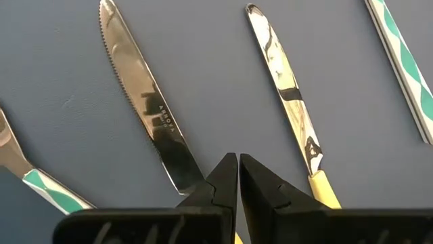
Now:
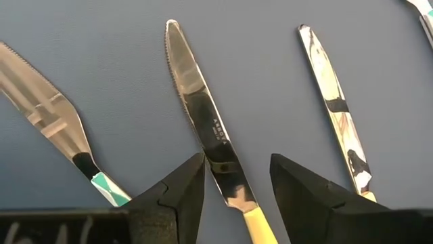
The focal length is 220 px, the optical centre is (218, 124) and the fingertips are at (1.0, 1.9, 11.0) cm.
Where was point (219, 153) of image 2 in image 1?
[166, 141]
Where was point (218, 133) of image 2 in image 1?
[165, 120]
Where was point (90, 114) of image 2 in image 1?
[24, 113]
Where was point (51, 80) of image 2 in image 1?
out of view
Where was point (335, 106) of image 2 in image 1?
[289, 95]
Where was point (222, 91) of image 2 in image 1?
[168, 76]
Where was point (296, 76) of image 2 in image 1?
[247, 62]
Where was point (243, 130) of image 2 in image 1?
[192, 116]
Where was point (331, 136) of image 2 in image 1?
[285, 123]
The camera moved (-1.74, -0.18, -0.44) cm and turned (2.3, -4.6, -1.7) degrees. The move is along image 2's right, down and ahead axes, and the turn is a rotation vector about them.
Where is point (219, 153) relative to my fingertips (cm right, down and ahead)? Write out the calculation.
Same point in image 1: (166, 141)
Lens distortion: small
Corrected for the turn = (166, 141) rotated by (-2.3, 4.6, 1.7) degrees = (184, 148)
Shift in x = 184 − 219 = -35 px
Pixels from centre = 184 − 218 = -34 px
Depth = (focal length × move right − pixels from centre × move ahead) ÷ shift = (220 × (-1.74) − (-34) × (-0.44)) ÷ (-35) = (-382.8 − 14.96) ÷ (-35) = -397.76 ÷ (-35) = 11.4 cm
Right of the camera = (x − centre x) × depth ÷ focal length = (219 − 218) × 11.4 ÷ 220 = 0.1 cm
Down from the camera = (y − centre y) × depth ÷ focal length = (153 − 124) × 11.4 ÷ 220 = 1.5 cm
From the fingertips = (right, down, depth) − fingertips = (0.1, 1.5, 11.4) − (1.0, 1.9, 11.0) = (-0.9, -0.4, 0.4) cm
Between the fingers? maybe
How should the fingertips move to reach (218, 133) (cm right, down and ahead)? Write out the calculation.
Same point in image 1: (165, 120)
Lens distortion: small
Corrected for the turn = (165, 120) rotated by (-2.3, 4.6, 1.7) degrees = (183, 128)
Shift in x = 183 − 218 = -35 px
Pixels from centre = 183 − 218 = -35 px
Depth = (focal length × move right − pixels from centre × move ahead) ÷ shift = (220 × (-1.74) − (-35) × (-0.44)) ÷ (-35) = (-382.8 − 15.4) ÷ (-35) = -398.2 ÷ (-35) = 11.4 cm
Right of the camera = (x − centre x) × depth ÷ focal length = (218 − 218) × 11.4 ÷ 220 = 0.0 cm
Down from the camera = (y − centre y) × depth ÷ focal length = (133 − 124) × 11.4 ÷ 220 = 0.5 cm
From the fingertips = (right, down, depth) − fingertips = (0.0, 0.5, 11.4) − (1.0, 1.9, 11.0) = (-1.0, -1.4, 0.4) cm
Between the fingers? maybe
